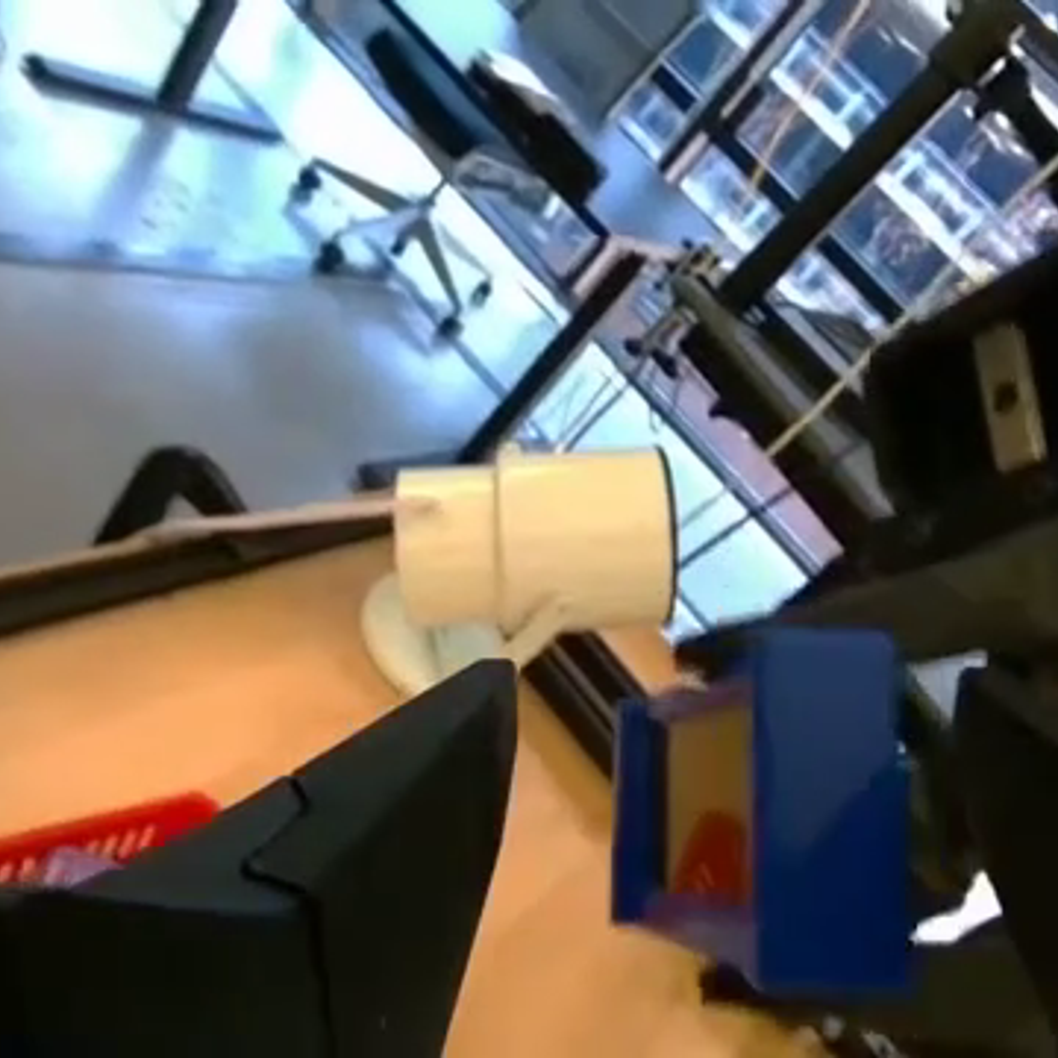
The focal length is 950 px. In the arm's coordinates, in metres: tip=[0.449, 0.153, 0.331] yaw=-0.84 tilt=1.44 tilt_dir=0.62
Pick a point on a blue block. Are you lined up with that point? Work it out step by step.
Blue block: at (768, 800)
Spot straight below the gripper: (726, 708)
Gap right in the picture ≈ 0.000 m
Gap up in the picture ≈ -0.018 m
Picture right, in the arm's axes = (cos(yaw), sin(yaw)) = (cos(-0.84), sin(-0.84)) = (0.667, -0.745)
Picture up, in the arm's axes = (-sin(yaw), cos(yaw)) = (0.745, 0.667)
Move = gap right * picture right + gap up * picture up = 0.000 * (0.667, -0.745) + (-0.018) * (0.745, 0.667) = (-0.013, -0.012) m
Target = tip + move = (0.449, 0.153) + (-0.013, -0.012) = (0.436, 0.141) m
Distance to move = sqrt((-0.013)^2 + (-0.012)^2) = 0.018 m
Lined up (within 0.02 m)? 0.018 < 0.02, so yes
